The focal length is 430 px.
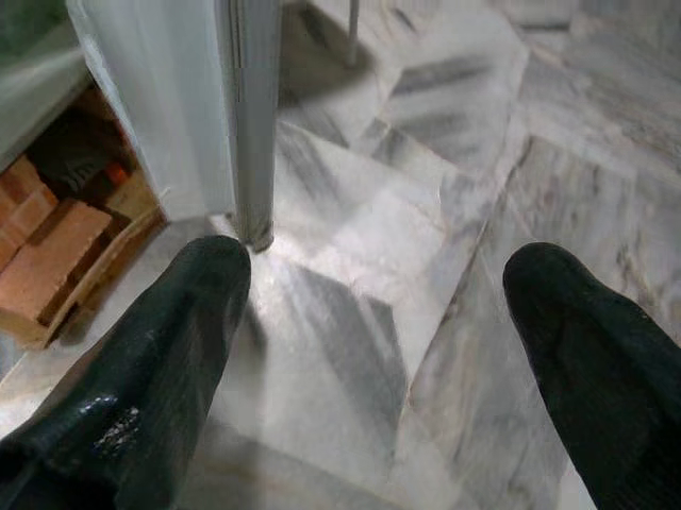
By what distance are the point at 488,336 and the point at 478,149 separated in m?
0.48

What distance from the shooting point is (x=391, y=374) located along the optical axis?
2.618ft

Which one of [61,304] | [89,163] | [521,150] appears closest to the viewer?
[61,304]

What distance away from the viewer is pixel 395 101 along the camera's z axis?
109.2 centimetres

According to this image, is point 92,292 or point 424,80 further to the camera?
point 424,80

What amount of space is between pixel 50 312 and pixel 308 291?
0.42m

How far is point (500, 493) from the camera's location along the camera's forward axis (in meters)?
0.75

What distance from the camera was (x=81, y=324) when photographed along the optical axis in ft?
2.35

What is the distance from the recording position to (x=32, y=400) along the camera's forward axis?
0.66m

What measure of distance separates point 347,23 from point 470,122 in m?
0.44

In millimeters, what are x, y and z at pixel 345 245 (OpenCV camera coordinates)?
(7, -8, 888)

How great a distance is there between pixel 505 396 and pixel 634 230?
585 mm

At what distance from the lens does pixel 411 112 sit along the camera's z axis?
3.569 feet

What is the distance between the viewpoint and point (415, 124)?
107.2 cm

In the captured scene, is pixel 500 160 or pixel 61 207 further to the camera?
pixel 500 160

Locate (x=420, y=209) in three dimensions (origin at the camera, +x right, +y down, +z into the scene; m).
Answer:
(0.177, -0.090, 0.965)

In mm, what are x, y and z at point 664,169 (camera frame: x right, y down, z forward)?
(900, -225, 1194)

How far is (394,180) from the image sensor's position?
98.3 centimetres

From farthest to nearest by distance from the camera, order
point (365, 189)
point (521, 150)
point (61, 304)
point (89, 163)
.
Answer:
point (521, 150) → point (365, 189) → point (89, 163) → point (61, 304)

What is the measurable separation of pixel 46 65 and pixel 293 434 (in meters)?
0.63

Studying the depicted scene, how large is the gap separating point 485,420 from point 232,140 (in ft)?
2.41

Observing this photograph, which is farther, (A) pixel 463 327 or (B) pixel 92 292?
(A) pixel 463 327

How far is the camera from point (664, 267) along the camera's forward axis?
1034 mm
